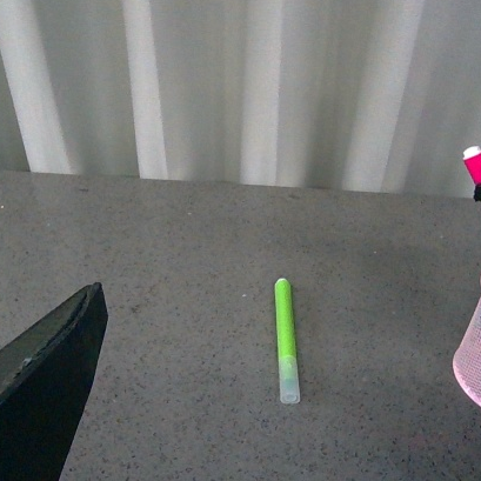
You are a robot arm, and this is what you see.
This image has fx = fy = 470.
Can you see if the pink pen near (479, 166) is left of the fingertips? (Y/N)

N

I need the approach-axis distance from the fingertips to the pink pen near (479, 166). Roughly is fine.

Close to 20 cm.

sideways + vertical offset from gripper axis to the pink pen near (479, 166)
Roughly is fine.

Move the gripper 14 cm right and 6 cm down.

